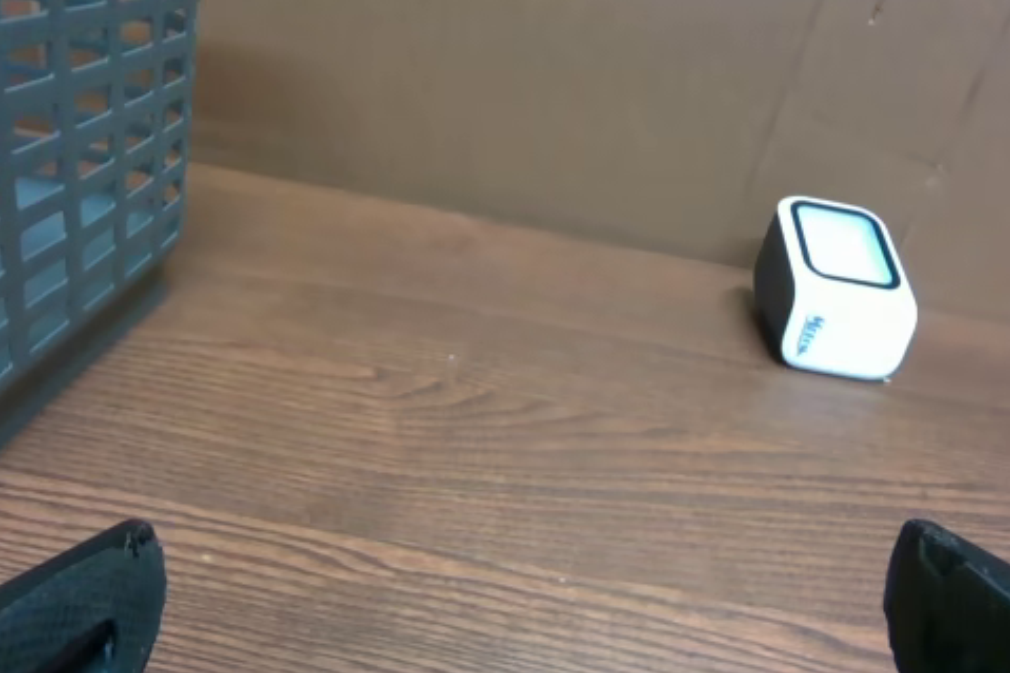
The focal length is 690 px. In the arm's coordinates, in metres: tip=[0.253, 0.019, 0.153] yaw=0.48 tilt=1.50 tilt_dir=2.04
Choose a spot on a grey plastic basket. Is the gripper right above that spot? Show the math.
Grey plastic basket: pixel (28, 26)
Where the gripper would land: below the image
Offset right in the image: about -0.178 m
Offset up in the image: about 0.192 m
Image right, in the arm's axes = (cos(yaw), sin(yaw)) = (cos(0.48), sin(0.48)) = (0.887, 0.462)
Image up, in the arm's axes = (-sin(yaw), cos(yaw)) = (-0.462, 0.887)
Move = offset right * image right + offset up * image up = -0.178 * (0.887, 0.462) + 0.192 * (-0.462, 0.887) = (-0.247, 0.088) m
Target = tip + move = (0.253, 0.019) + (-0.247, 0.088) = (0.006, 0.107) m
Length of the move = sqrt((-0.247)^2 + 0.088^2) = 0.262 m
Lined up (within 0.02 m)? 0.262 >= 0.02, so no
